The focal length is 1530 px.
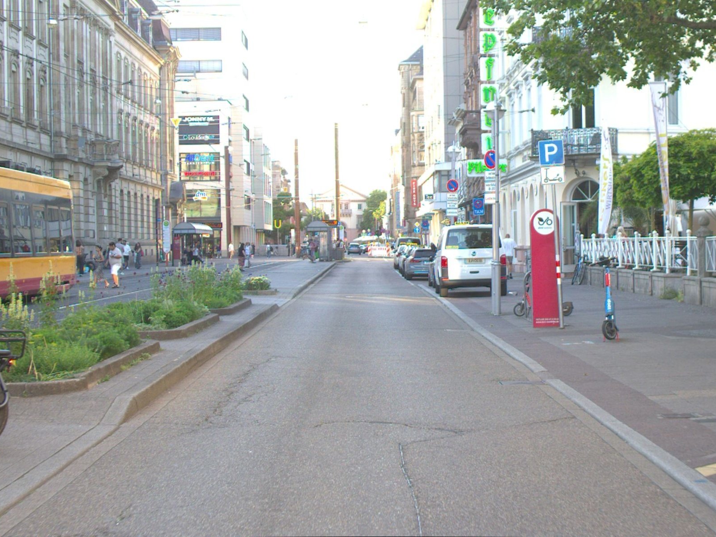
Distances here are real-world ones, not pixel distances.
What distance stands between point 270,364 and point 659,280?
20.0m

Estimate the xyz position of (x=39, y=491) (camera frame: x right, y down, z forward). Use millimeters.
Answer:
(-2012, 1395, 9704)

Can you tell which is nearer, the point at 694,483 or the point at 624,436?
the point at 694,483

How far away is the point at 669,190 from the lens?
3779 centimetres

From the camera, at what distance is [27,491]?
9.71 m

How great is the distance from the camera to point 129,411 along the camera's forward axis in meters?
13.5

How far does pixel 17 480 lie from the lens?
1007 centimetres

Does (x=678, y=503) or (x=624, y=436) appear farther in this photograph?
(x=624, y=436)

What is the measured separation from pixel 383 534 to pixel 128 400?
613cm

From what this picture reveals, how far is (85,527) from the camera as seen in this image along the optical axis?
8460 mm

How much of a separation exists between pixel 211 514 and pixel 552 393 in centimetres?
772

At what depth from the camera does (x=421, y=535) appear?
322 inches

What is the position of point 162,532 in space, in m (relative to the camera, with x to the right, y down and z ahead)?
(-1.05, 1.41, 8.27)

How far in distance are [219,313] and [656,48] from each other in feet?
33.2

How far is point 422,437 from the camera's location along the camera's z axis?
482 inches

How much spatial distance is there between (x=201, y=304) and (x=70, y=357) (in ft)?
34.9

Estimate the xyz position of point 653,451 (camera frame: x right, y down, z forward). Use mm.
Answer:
(2209, 1362, 11446)

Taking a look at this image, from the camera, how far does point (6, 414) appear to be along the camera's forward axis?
11.0 metres

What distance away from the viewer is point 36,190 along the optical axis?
37.2 m

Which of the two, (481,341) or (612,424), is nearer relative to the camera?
(612,424)

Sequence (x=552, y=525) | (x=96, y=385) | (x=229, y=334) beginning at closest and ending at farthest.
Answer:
1. (x=552, y=525)
2. (x=96, y=385)
3. (x=229, y=334)

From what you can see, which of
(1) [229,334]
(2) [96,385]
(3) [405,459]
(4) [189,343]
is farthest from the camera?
(1) [229,334]

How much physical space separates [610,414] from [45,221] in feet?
86.8
